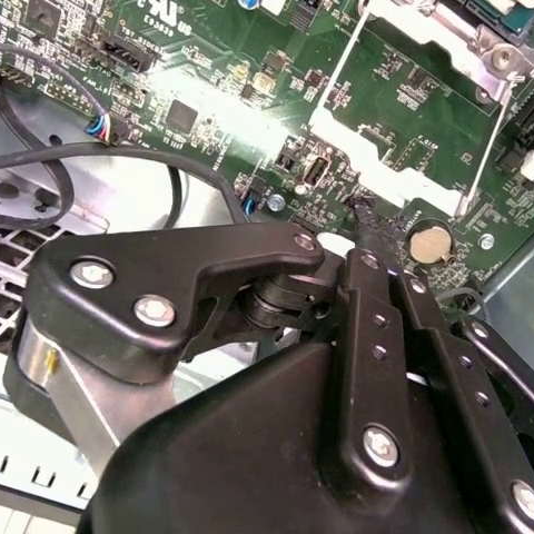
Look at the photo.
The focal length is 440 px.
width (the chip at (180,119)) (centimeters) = 1.1
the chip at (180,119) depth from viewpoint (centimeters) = 18.3
